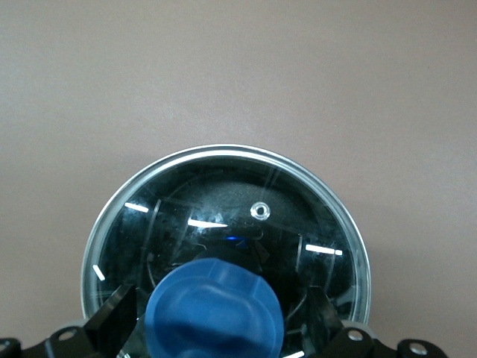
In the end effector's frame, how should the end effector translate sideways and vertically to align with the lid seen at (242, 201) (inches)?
Move the gripper 0.5 inches right and 1.8 inches up.
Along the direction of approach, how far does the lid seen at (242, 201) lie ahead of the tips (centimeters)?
Approximately 4.5 centimeters.
